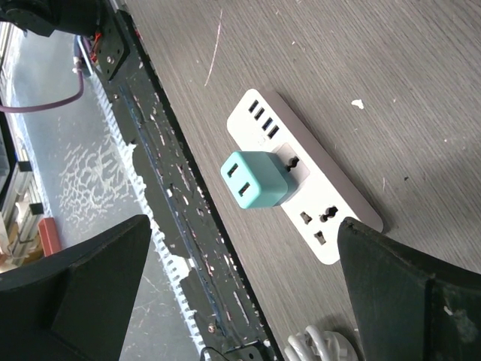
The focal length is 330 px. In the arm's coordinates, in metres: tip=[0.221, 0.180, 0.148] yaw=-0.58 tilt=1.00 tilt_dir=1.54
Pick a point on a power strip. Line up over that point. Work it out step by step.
Power strip: at (266, 128)
Spot straight below the gripper: (340, 200)
Offset right in the picture ≈ -0.067 m
Offset up in the picture ≈ 0.057 m
Picture right, in the arm's axes = (cos(yaw), sin(yaw)) = (cos(-0.58), sin(-0.58)) = (0.836, -0.548)
Picture up, in the arm's axes = (-sin(yaw), cos(yaw)) = (0.548, 0.836)
Move = offset right · picture right + offset up · picture up = -0.067 · (0.836, -0.548) + 0.057 · (0.548, 0.836) = (-0.025, 0.084) m
Goal = tip + move = (0.221, 0.180) + (-0.025, 0.084) = (0.196, 0.264) m
Distance to move = √((-0.025)² + 0.084²) = 0.088 m
Already lined up (within 0.02 m)? 0.088 ≥ 0.02, so no
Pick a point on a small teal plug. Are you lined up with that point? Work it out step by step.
Small teal plug: at (259, 180)
Spot straight below the gripper: (340, 200)
Offset right in the picture ≈ -0.042 m
Offset up in the picture ≈ 0.015 m
Picture right, in the arm's axes = (cos(yaw), sin(yaw)) = (cos(-0.58), sin(-0.58)) = (0.836, -0.548)
Picture up, in the arm's axes = (-sin(yaw), cos(yaw)) = (0.548, 0.836)
Move = offset right · picture right + offset up · picture up = -0.042 · (0.836, -0.548) + 0.015 · (0.548, 0.836) = (-0.027, 0.036) m
Goal = tip + move = (0.221, 0.180) + (-0.027, 0.036) = (0.194, 0.216) m
Distance to move = √((-0.027)² + 0.036²) = 0.045 m
Lined up (within 0.02 m)? 0.045 ≥ 0.02, so no
